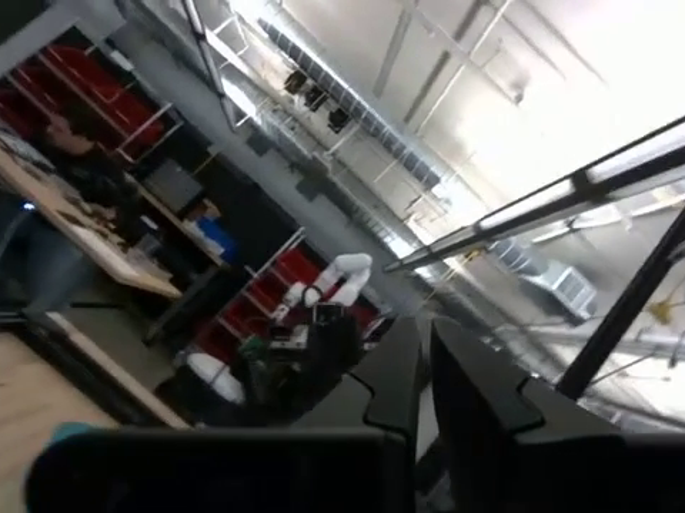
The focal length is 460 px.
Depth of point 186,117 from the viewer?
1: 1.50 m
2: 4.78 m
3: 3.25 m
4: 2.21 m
2: 4.78 m

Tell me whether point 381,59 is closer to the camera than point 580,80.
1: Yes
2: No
2: No

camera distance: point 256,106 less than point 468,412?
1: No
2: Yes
1: No

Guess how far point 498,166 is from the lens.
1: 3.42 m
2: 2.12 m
1: 3.42 m

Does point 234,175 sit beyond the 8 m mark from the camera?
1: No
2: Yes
1: No

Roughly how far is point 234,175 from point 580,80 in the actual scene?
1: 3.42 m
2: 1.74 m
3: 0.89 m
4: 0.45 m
1: 3.42 m

